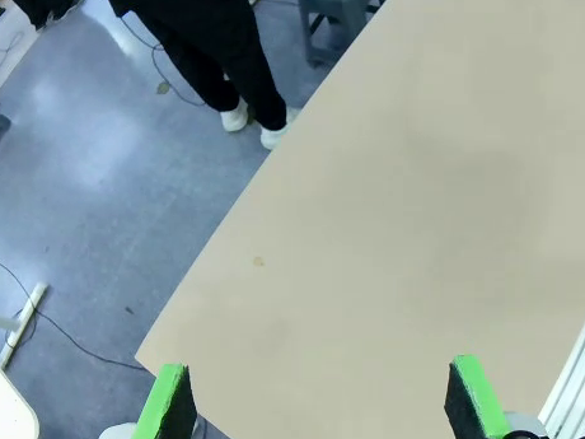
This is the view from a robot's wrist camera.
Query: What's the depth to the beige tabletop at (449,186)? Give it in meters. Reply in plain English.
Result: The beige tabletop at (449,186) sits 0.72 m from the camera.
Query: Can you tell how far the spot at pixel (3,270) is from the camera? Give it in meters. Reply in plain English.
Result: Judging by eye, the spot at pixel (3,270) is 2.13 m from the camera.
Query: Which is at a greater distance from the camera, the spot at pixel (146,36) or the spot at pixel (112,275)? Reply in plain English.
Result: Between the spot at pixel (146,36) and the spot at pixel (112,275), the greater distance from the camera belongs to the spot at pixel (146,36).
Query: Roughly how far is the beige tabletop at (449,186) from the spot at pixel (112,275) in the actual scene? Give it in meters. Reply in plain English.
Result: The segment joining the beige tabletop at (449,186) and the spot at pixel (112,275) has a length of 1.61 m.
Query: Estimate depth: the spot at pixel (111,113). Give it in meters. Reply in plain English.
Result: Seen from the camera, the spot at pixel (111,113) lies at a depth of 2.29 m.
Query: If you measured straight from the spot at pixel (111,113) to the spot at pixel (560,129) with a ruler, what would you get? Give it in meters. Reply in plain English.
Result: Between the spot at pixel (111,113) and the spot at pixel (560,129), the distance is 2.17 m.
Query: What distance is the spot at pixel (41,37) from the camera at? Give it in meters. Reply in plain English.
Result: The spot at pixel (41,37) sits 2.88 m from the camera.
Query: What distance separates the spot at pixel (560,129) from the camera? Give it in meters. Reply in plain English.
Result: From the lens, the spot at pixel (560,129) is about 0.70 m away.
